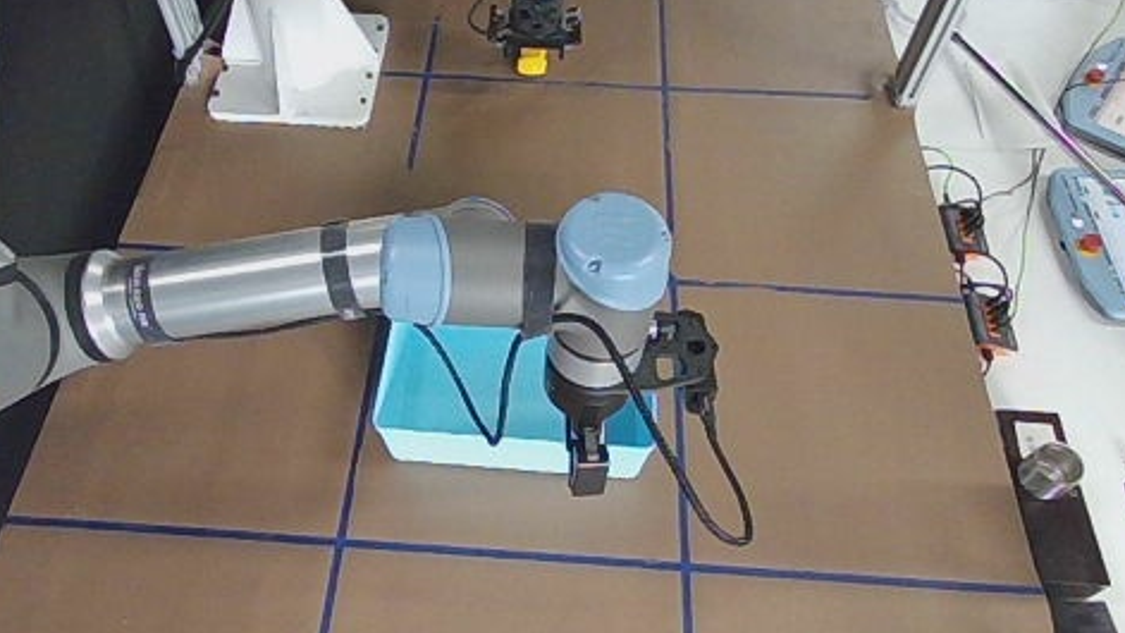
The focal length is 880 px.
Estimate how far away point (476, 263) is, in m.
0.58
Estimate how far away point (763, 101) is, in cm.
144.9
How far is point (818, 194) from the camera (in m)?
1.34
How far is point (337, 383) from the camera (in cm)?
114.5
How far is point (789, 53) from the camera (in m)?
1.51
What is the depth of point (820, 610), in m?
0.98
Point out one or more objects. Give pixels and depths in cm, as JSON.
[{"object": "small metal cup", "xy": [1052, 469], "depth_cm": 109.1}, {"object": "black box under cup", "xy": [1064, 543], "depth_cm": 106.2}, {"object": "orange black connector block", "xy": [990, 309], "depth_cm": 128.5}]
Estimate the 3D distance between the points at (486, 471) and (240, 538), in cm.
29.7
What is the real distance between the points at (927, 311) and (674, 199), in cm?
38.4
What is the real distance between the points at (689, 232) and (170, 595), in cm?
83.1
